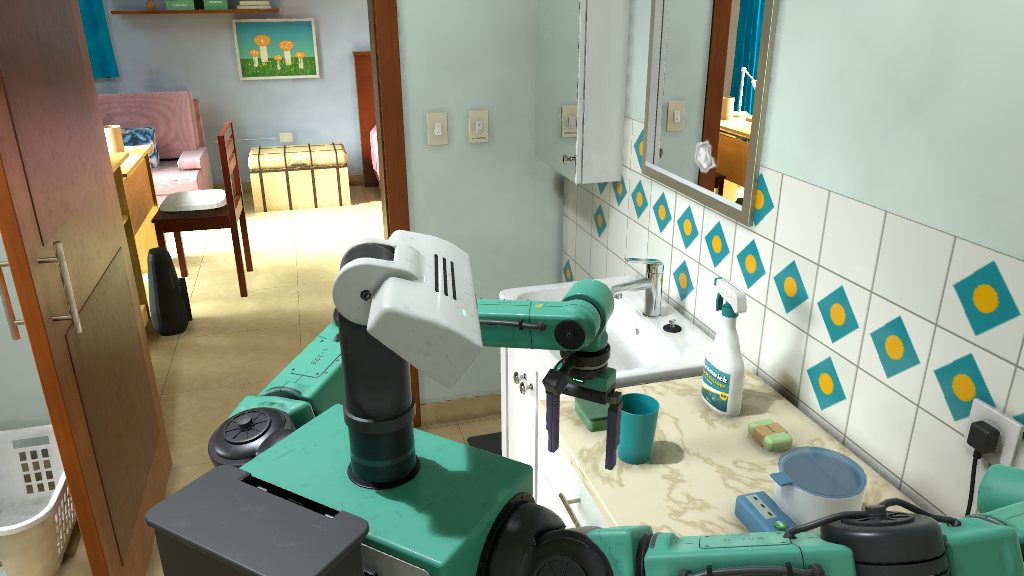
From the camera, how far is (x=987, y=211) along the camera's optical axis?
109.6cm

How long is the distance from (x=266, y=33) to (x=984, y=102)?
6099 millimetres

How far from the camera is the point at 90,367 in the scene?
1948 mm

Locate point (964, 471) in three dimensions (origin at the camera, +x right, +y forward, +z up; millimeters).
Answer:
(715, 1185, -290)

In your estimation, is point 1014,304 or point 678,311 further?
point 678,311

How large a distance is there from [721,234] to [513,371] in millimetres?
722

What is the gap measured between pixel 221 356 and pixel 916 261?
10.591 ft

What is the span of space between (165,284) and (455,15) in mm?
2199

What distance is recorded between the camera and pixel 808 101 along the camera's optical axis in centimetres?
145.2

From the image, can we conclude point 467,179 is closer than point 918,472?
No

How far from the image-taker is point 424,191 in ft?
8.961

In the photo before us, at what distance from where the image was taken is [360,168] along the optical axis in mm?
6839

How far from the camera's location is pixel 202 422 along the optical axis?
310.6 cm

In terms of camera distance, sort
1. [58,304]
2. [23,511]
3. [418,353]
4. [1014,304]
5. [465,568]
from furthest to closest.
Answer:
[23,511] > [58,304] > [1014,304] > [465,568] > [418,353]

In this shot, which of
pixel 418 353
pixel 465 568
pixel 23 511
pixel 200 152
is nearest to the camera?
pixel 418 353

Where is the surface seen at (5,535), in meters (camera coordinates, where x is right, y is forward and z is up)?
(-1.424, 2.110, -0.696)

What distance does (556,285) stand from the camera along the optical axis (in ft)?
7.308

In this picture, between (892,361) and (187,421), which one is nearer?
(892,361)

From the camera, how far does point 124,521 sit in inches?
82.73

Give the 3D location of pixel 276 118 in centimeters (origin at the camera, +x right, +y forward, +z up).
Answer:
(-203.7, 649.0, 146.6)

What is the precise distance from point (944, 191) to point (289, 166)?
18.003ft

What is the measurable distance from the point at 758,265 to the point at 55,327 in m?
1.612

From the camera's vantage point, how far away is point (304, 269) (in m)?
4.812
